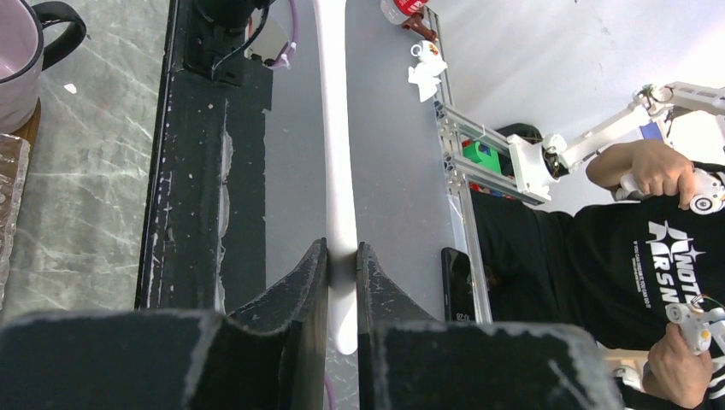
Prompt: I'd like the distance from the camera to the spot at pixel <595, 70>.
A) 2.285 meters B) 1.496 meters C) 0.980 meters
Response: B) 1.496 meters

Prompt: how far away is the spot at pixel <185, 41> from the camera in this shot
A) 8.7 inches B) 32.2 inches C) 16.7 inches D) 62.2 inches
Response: C) 16.7 inches

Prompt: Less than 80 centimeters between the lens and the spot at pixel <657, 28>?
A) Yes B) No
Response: B) No

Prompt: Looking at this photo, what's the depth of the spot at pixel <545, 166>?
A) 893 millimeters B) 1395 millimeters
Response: A) 893 millimeters

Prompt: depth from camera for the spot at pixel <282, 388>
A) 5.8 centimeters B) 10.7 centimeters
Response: A) 5.8 centimeters

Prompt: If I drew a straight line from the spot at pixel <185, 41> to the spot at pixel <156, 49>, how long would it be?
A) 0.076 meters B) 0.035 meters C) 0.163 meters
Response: B) 0.035 meters

